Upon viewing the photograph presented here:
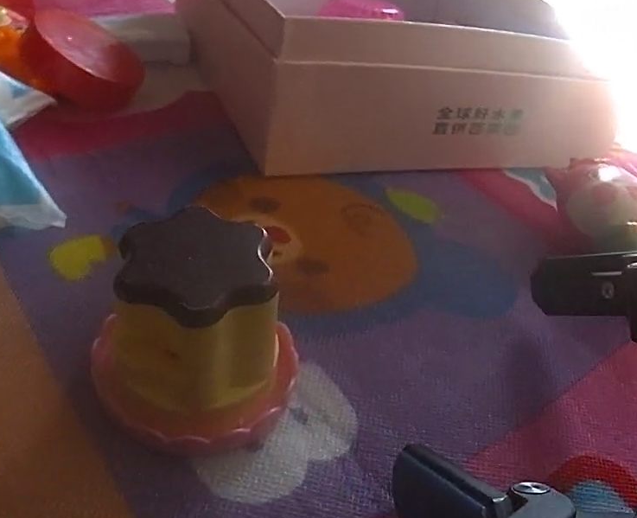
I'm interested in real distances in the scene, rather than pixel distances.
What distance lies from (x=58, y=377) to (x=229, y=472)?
0.055 m

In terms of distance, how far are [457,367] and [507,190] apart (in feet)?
0.408

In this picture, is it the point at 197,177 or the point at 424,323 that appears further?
the point at 197,177

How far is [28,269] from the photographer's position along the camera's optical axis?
0.643ft

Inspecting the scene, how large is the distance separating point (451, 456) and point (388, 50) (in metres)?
0.157

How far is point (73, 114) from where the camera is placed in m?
0.287

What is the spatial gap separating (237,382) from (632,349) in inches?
5.93

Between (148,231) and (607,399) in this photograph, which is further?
(607,399)

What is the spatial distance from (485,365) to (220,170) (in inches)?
5.19

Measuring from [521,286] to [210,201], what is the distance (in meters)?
0.122

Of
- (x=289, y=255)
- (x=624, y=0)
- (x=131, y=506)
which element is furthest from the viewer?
(x=624, y=0)

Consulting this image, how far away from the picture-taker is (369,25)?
0.239 m

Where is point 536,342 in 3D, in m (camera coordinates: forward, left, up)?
(0.210, -0.075, -0.027)

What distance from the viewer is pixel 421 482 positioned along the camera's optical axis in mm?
126

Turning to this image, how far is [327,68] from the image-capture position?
24.2 cm

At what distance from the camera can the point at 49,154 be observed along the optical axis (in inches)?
10.03

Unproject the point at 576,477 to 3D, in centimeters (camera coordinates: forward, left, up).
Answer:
(16.7, -7.6, -6.0)

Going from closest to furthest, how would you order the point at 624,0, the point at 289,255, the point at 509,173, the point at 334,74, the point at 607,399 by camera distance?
the point at 607,399
the point at 289,255
the point at 334,74
the point at 509,173
the point at 624,0

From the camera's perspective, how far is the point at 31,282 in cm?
19.2

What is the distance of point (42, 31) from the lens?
256 mm

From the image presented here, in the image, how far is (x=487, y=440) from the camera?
6.84 inches

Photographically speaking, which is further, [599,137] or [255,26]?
[599,137]

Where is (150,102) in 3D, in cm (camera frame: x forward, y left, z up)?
(30.6, 8.1, 7.8)
